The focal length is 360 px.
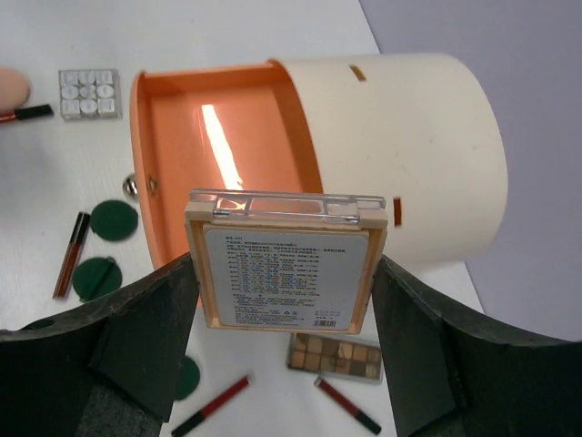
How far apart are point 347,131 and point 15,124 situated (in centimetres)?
43.2

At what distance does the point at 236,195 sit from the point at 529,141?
37.9cm

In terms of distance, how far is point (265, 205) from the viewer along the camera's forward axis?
13.3 centimetres

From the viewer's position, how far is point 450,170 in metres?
0.275

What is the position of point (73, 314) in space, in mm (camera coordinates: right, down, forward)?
(-53, 23, 84)

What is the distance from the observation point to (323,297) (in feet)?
0.502

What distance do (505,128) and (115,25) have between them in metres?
0.530

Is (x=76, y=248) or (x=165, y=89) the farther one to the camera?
(x=76, y=248)

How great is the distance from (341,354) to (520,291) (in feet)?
0.804

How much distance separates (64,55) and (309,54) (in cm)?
34.4

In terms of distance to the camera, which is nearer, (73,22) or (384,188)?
(384,188)

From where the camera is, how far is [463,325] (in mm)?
75

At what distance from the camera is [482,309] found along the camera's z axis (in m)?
0.532

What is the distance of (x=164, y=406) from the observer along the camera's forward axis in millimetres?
109

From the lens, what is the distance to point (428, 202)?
0.891 feet

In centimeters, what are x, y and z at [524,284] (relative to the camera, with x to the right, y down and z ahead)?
(28.5, 8.7, 44.8)

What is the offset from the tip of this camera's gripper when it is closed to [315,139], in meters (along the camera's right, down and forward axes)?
(0.017, -0.071, 0.097)

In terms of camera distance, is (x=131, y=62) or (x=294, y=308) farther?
(x=131, y=62)

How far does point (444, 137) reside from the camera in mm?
276

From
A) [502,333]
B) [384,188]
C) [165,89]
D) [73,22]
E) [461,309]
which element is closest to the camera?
[502,333]

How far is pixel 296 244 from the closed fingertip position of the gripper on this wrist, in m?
0.019

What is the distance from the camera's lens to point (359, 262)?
0.139 metres

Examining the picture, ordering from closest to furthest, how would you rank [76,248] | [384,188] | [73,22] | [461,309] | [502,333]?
[502,333] < [461,309] < [384,188] < [76,248] < [73,22]

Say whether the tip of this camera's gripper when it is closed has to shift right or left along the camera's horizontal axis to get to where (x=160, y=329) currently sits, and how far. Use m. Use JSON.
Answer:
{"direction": "left", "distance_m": 0.035}

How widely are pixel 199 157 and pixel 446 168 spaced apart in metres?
0.202

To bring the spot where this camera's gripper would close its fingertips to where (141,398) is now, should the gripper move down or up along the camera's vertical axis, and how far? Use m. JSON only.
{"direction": "down", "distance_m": 0.029}

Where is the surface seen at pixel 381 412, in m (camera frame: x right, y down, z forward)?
(0.108, 0.259, 0.465)
